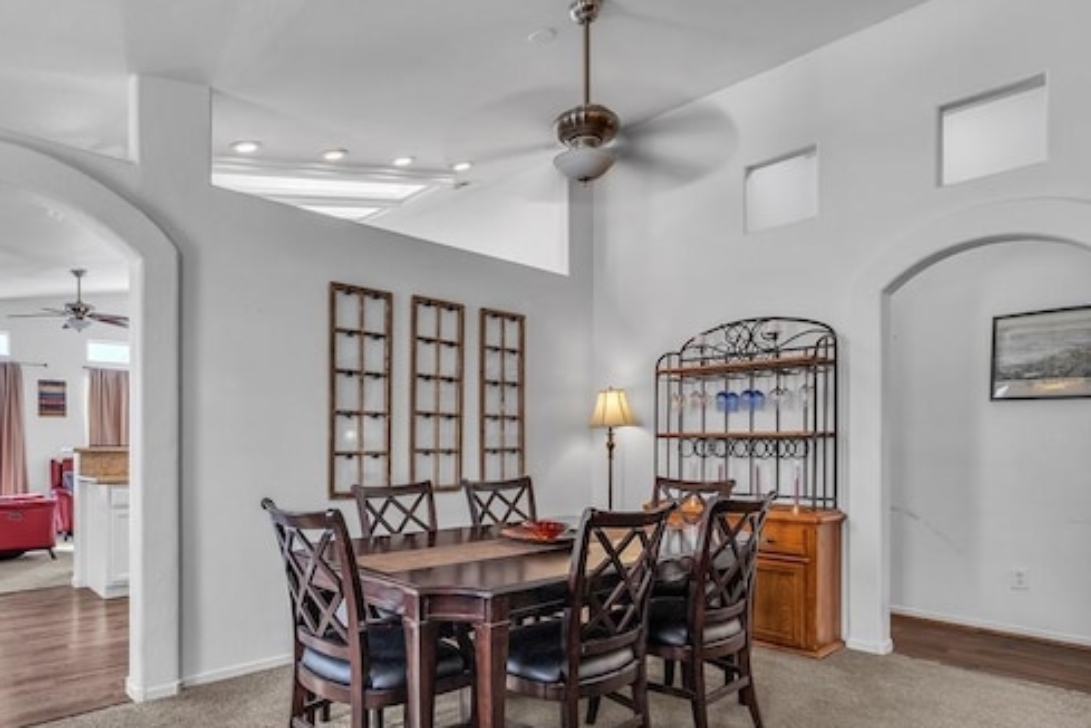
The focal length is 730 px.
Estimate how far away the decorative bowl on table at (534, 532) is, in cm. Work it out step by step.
Edge pixels: (500, 530), (567, 530)
Physical size ≈ 28.2 cm
Size in pixels = 567 - 500 = 67 px
Distance from the camera = focal length · physical size / size in pixels = 730 · 28.2 / 67 = 307.3 cm
